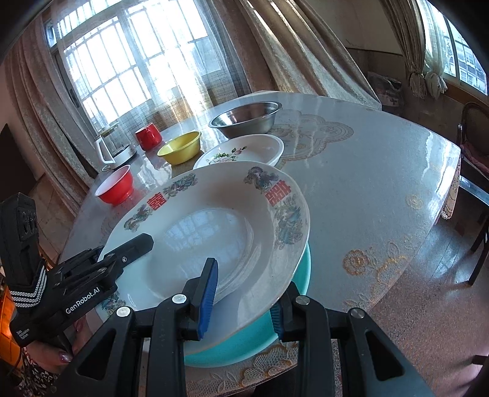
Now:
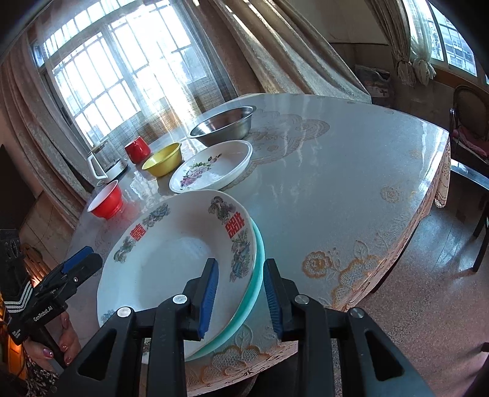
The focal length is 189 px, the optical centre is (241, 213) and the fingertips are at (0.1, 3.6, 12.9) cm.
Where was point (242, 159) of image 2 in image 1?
[274, 153]
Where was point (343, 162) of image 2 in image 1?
[369, 167]
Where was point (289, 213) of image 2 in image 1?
[325, 212]
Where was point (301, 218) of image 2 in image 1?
[337, 218]
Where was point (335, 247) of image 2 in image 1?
[371, 246]
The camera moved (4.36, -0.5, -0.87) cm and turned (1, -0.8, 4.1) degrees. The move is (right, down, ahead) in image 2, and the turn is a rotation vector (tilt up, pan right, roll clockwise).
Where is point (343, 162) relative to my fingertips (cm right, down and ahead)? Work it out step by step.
Same point in image 1: (369, 167)
Lens distortion: too large to triangulate
Depth by eye ≈ 22.9 cm
Right of the camera ≈ 14.3 cm
Down from the camera ≈ -7.2 cm
Offset = (right, down, depth) - fingertips = (14.3, -7.2, 22.9) - (0.1, 3.6, 12.9) = (14.2, -10.8, 10.0) cm
Would closing now pinch that exact spot? no
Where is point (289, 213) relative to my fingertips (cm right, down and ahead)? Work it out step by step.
Same point in image 1: (325, 212)
Lens distortion: too large to triangulate
Depth by eye ≈ 20.2 cm
Right of the camera ≈ 5.3 cm
Down from the camera ≈ -0.1 cm
Offset = (right, down, depth) - fingertips = (5.3, -0.1, 20.2) - (0.1, 3.6, 12.9) = (5.2, -3.7, 7.3) cm
Would closing now pinch that exact spot? no
